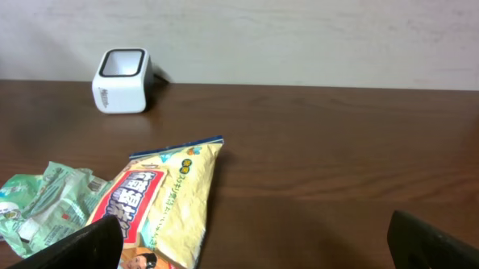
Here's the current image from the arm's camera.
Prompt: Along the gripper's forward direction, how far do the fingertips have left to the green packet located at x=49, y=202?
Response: 12.7 cm

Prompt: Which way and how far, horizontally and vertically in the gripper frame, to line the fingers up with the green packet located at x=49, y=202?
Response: 19.2 cm left / 8.2 cm down

